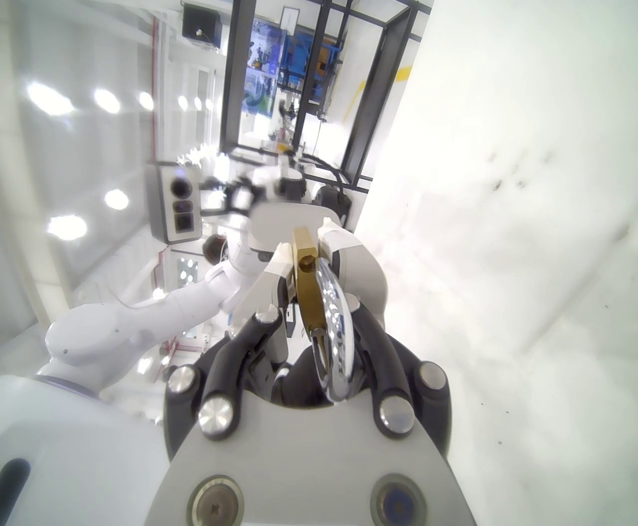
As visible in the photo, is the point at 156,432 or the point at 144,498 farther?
the point at 156,432

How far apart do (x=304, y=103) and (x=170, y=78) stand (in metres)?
4.665

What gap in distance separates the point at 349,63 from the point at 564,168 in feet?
15.955

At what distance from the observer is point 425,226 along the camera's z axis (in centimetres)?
32.1

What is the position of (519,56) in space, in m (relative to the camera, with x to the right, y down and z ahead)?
(0.203, -0.190, 0.211)

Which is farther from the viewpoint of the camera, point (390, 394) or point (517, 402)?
point (517, 402)

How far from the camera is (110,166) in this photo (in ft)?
11.957

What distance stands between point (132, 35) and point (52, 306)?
13.735 ft

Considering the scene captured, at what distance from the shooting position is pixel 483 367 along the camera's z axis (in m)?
0.209

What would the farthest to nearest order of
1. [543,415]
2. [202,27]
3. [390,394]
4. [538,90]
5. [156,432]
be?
[202,27]
[156,432]
[538,90]
[543,415]
[390,394]

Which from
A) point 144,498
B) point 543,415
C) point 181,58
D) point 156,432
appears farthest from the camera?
point 181,58

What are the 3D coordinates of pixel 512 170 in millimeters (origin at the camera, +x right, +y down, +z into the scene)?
(183, -74, 209)

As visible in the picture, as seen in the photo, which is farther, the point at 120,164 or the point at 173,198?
the point at 120,164

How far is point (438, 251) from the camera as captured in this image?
29.0 cm

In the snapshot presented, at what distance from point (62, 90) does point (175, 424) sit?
4.495 metres

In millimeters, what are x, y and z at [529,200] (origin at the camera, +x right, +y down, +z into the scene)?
(182, -42, 190)

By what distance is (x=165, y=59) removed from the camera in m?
4.035

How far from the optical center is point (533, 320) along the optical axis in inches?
6.86

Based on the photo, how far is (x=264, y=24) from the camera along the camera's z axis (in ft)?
13.202

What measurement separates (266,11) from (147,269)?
5252 mm

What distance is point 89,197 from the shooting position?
134.11 inches

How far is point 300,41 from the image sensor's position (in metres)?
3.951

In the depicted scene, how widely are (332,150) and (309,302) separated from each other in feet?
14.589
